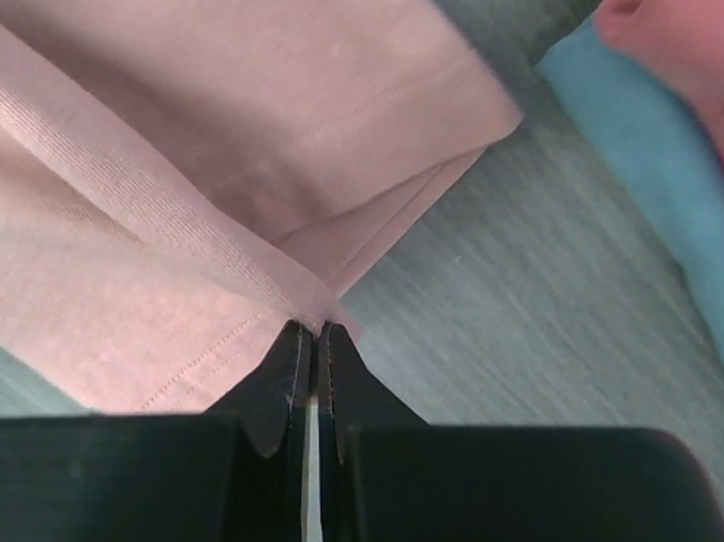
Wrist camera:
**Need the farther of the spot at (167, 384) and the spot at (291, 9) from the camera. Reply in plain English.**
Of the spot at (167, 384) and the spot at (291, 9), the camera is farther from the spot at (167, 384).

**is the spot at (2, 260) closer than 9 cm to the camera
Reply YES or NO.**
NO

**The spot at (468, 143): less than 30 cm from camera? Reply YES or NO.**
YES

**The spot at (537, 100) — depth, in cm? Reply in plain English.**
Seen from the camera, the spot at (537, 100) lies at a depth of 18.1 cm.

